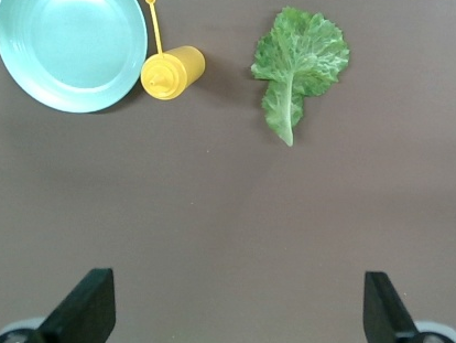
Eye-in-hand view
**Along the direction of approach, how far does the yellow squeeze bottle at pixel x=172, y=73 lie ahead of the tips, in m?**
0.273 m.

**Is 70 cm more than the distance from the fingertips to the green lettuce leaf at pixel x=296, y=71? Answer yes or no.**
Yes.

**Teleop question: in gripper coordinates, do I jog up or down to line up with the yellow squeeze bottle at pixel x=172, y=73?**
Up.

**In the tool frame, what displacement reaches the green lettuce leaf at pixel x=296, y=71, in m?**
Right by 0.047 m; up by 0.085 m; forward by 0.397 m.

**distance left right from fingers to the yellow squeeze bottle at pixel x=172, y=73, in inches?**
Left by 3.4 in.

